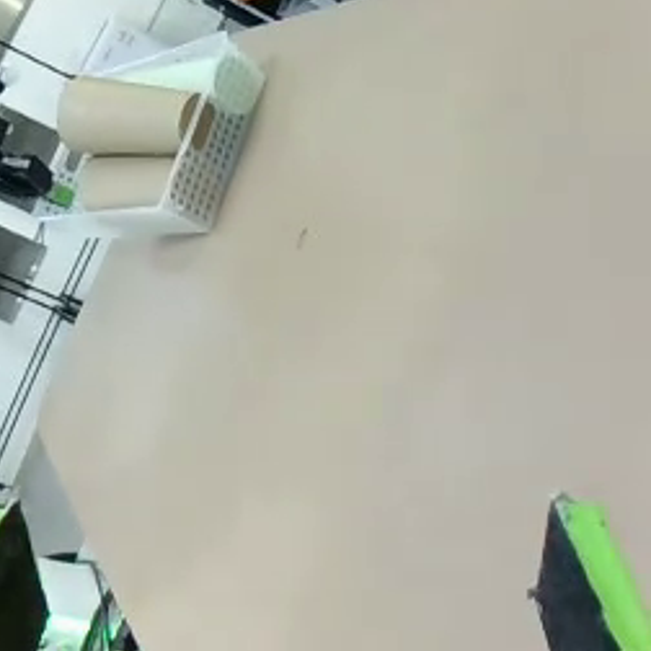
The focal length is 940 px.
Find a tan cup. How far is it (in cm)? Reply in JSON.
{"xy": [109, 120], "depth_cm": 99.8}
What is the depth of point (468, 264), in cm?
54.7
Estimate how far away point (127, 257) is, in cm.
117.8
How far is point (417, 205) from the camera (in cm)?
62.6
